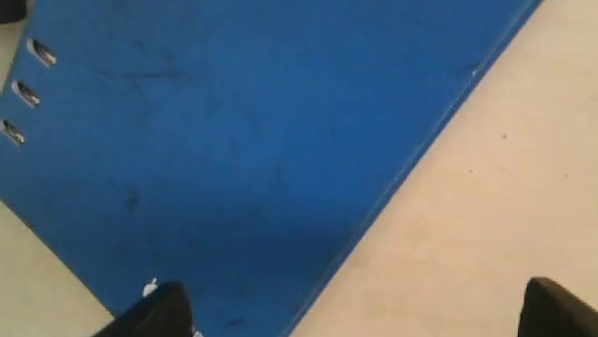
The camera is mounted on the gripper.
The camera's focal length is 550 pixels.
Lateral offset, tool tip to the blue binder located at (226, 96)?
left 4.1cm
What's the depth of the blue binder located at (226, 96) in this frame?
18.2cm
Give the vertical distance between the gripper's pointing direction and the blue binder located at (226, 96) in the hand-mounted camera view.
up 3.2cm
